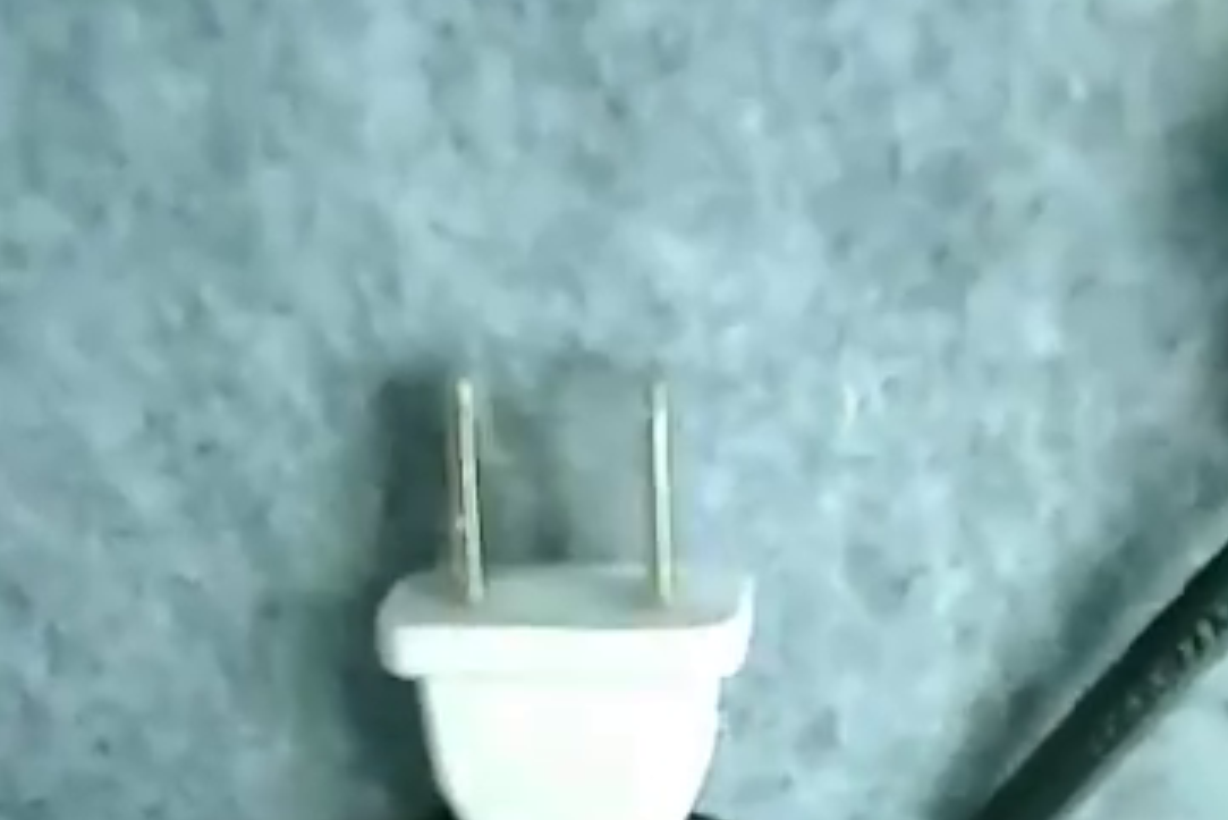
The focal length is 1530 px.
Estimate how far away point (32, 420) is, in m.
0.096
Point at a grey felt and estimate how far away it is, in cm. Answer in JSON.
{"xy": [62, 117], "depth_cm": 8.8}
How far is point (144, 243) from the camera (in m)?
0.091
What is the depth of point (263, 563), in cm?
10.0
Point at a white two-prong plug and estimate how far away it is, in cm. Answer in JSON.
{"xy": [566, 678], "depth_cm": 9.4}
